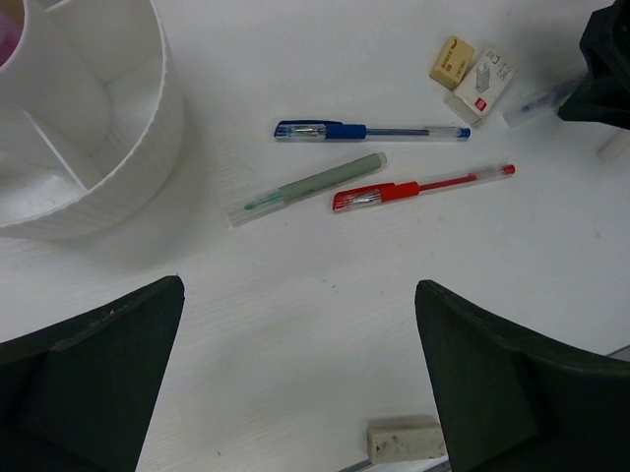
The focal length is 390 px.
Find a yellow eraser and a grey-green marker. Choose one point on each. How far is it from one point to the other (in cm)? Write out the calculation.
Yellow eraser: at (452, 61), depth ~ 28.4 cm
Grey-green marker: at (306, 188), depth ~ 26.3 cm
Gap across the image ~ 14.6 cm
Depth gap = 28.4 - 26.3 = 2.1 cm
Distance = sqrt(gap across the image**2 + depth gap**2) = sqrt(14.6**2 + 2.1**2) = 14.8 cm
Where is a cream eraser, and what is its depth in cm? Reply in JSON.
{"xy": [404, 439], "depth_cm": 25.9}
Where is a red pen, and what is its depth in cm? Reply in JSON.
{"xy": [423, 186], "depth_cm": 28.1}
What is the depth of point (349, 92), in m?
0.280
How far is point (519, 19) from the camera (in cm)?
31.1
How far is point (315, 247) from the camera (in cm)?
26.7
